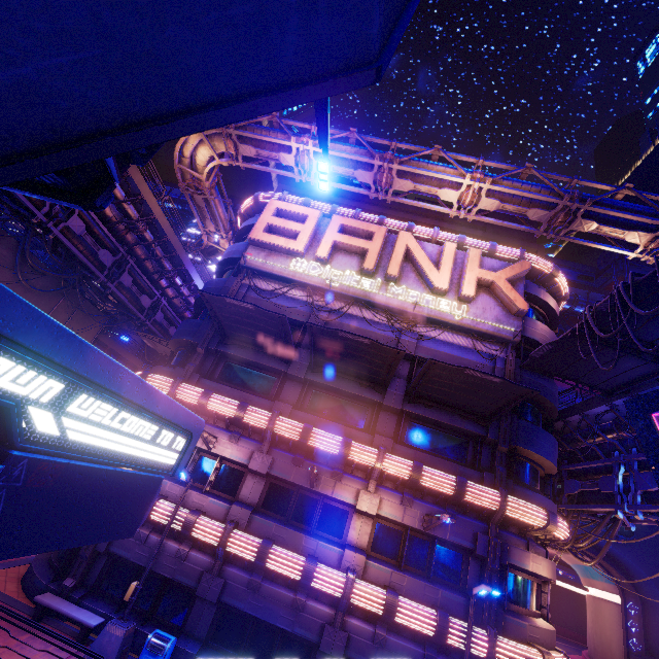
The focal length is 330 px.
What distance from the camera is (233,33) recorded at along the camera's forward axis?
8.61 ft

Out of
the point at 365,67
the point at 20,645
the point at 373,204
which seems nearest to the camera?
the point at 365,67

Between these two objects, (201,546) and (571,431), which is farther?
(571,431)

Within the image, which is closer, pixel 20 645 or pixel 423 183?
pixel 20 645

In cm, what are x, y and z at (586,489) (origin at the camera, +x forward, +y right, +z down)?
(1761, 1373, 856)

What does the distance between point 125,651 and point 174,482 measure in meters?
5.35

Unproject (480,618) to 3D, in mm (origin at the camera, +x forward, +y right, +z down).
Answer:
(12242, 5605, 10731)

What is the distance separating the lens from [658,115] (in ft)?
262

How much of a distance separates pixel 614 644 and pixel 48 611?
167 feet

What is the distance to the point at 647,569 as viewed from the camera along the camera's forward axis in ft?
101

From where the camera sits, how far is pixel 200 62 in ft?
8.79

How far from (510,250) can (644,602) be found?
127ft

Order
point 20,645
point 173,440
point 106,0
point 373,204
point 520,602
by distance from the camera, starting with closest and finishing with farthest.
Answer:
point 106,0
point 173,440
point 20,645
point 520,602
point 373,204

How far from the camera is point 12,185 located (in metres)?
3.66

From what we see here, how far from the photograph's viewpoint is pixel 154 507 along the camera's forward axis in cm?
1326

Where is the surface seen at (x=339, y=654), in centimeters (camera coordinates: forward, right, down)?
(1177, 35, 1160)

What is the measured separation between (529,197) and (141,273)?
82.0ft

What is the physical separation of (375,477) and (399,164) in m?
16.2

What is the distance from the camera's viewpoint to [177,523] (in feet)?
42.8

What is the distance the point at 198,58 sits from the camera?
2.65 metres

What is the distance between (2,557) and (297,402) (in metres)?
14.3

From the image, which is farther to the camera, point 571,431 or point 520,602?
point 571,431

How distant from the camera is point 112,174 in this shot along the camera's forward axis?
4062 millimetres
